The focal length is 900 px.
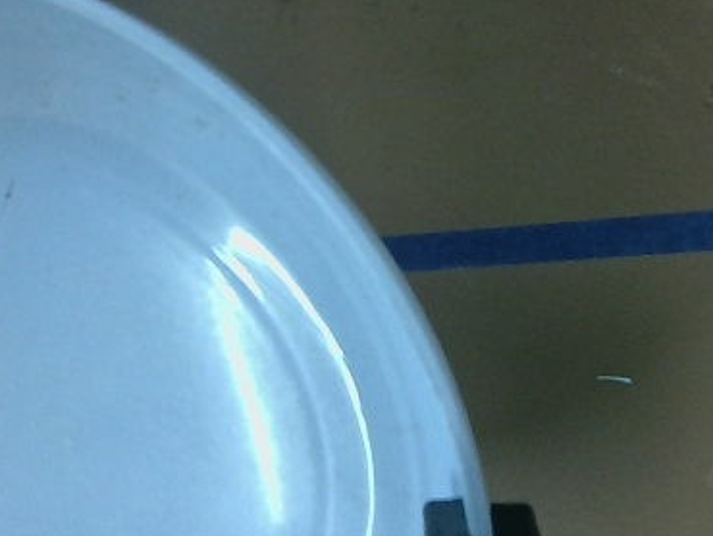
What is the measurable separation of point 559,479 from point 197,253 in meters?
0.117

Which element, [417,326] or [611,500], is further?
[611,500]

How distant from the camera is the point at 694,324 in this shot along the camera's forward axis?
0.213 meters

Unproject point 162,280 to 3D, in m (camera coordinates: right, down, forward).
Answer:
(-0.039, 0.002, 0.185)

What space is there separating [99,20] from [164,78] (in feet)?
0.049

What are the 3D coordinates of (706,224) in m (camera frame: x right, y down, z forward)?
(0.081, -0.010, 0.204)

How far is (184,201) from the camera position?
18.0cm

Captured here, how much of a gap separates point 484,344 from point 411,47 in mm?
77

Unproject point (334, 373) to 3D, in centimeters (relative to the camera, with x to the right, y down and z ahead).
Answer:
(-0.4, 2.1, 18.0)

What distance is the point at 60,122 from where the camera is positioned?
179mm

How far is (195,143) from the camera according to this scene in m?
0.174

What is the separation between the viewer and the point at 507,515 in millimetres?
150

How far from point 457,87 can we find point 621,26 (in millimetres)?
40

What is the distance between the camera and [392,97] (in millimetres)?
215

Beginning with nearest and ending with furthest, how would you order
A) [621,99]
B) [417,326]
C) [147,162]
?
[417,326]
[147,162]
[621,99]

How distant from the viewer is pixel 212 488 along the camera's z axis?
194 mm

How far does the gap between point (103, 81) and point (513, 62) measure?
3.57 inches

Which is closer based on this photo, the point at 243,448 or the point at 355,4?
the point at 243,448

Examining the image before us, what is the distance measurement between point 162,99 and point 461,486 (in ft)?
0.296

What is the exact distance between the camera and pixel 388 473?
0.177m

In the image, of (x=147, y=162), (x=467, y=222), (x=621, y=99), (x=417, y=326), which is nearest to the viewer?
(x=417, y=326)

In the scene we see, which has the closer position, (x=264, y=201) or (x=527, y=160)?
(x=264, y=201)

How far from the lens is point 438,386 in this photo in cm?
15.6
